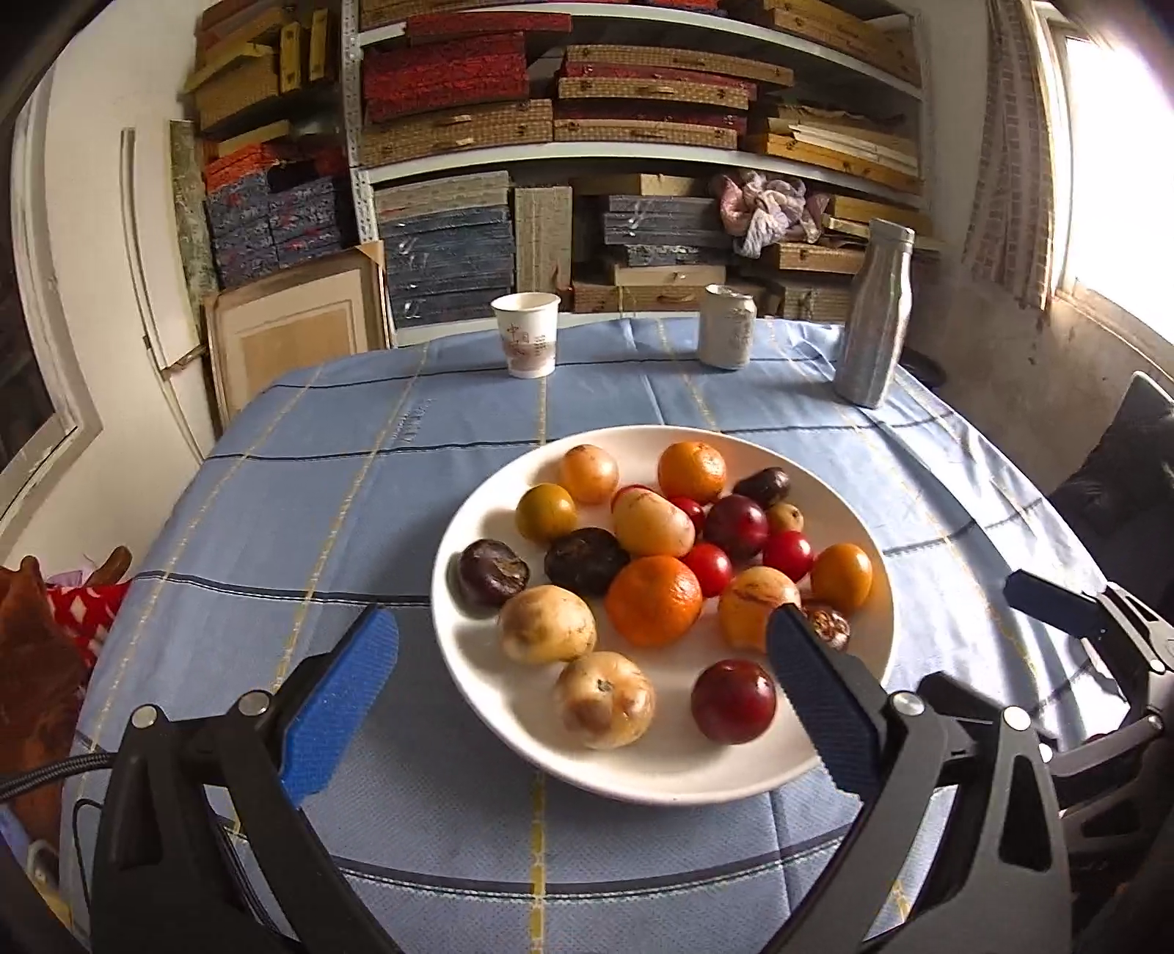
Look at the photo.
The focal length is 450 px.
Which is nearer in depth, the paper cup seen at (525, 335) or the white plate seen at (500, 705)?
the white plate
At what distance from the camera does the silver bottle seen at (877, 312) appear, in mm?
376 mm
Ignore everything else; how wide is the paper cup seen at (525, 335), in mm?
63 mm
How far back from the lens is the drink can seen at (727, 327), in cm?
46.3 cm
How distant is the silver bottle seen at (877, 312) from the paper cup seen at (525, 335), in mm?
380 mm
